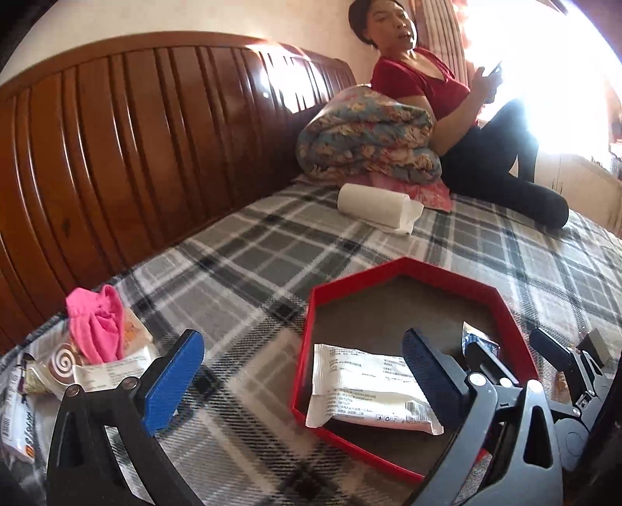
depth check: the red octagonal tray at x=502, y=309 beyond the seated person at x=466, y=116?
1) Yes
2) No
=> 2
